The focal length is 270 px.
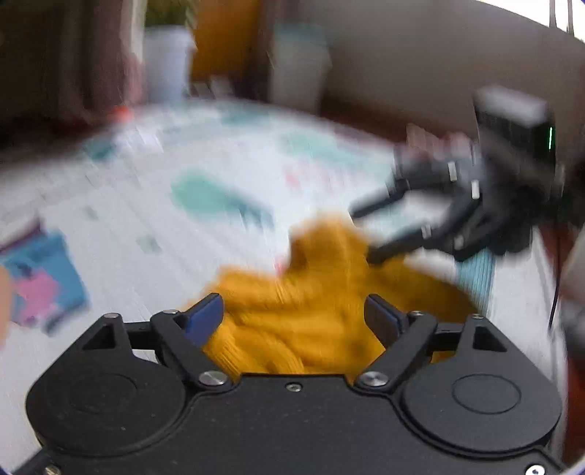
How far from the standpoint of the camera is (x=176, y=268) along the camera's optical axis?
0.261 metres

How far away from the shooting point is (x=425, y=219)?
1.412 feet

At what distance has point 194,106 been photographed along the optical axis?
1.028 meters

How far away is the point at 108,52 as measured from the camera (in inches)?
16.14

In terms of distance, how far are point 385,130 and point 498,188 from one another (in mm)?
1125

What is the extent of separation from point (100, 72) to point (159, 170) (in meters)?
0.343

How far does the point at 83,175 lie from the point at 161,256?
1.060ft

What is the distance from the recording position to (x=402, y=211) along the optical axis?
441 millimetres

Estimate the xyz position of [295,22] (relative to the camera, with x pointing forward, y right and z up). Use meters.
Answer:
(1.356, 0.007, 1.372)

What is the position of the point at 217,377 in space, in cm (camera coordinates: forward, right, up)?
(6.1, -2.0, -3.6)

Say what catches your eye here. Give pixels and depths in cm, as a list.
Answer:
- white patterned mat (165, 165): 47.6 cm
- mustard-yellow knitted garment (311, 311): 19.9 cm

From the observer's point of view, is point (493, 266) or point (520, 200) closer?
point (520, 200)

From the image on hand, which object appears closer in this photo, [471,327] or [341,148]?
[471,327]

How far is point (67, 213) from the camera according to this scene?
30.1cm

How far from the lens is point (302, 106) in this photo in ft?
4.273

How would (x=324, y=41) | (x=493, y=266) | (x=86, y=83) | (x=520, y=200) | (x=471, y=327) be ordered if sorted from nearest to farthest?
(x=471, y=327) → (x=520, y=200) → (x=493, y=266) → (x=86, y=83) → (x=324, y=41)

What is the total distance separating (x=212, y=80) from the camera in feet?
4.643

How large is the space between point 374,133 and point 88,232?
3.382 ft
